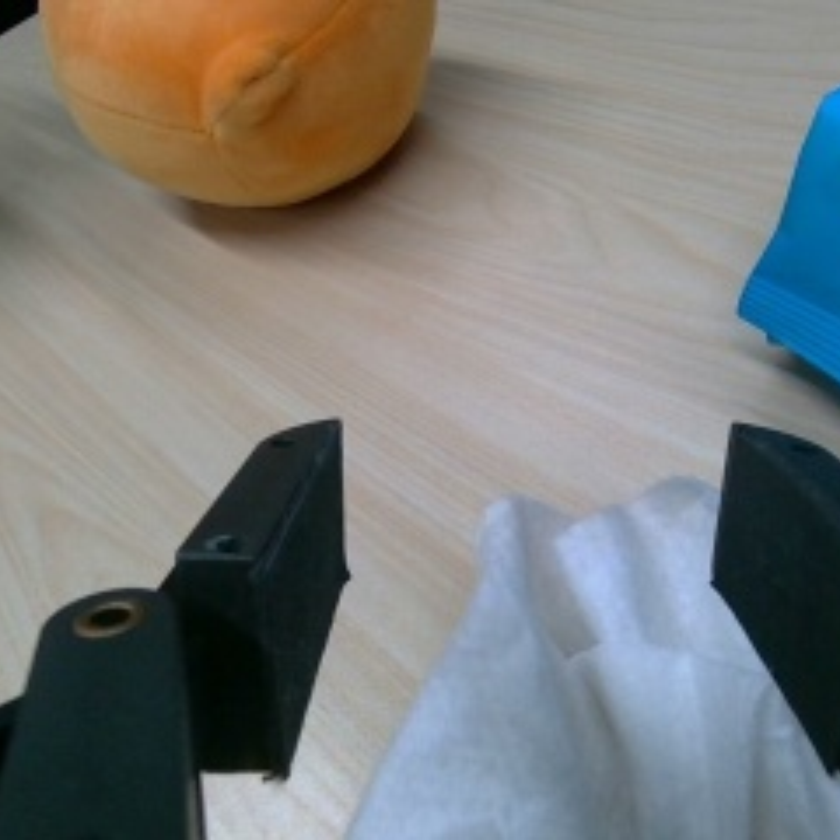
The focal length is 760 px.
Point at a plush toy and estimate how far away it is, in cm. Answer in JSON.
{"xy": [243, 96], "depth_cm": 22.7}
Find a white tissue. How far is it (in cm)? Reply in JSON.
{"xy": [600, 726], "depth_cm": 12.9}
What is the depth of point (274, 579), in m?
0.072
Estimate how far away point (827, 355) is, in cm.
16.4
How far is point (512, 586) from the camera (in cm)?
13.6
